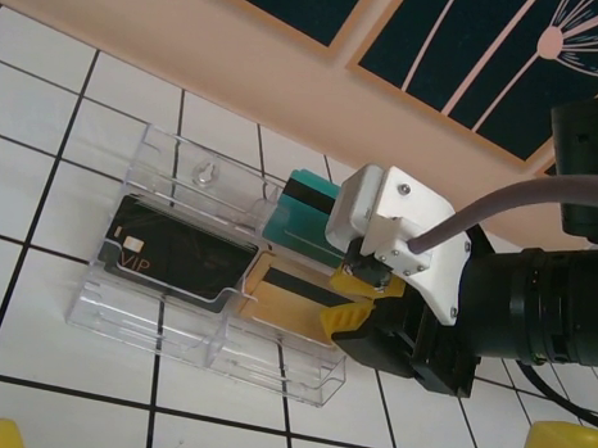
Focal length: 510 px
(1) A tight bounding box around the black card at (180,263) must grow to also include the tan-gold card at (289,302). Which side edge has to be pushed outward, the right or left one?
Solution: Right
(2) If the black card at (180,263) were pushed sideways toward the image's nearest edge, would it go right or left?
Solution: Left
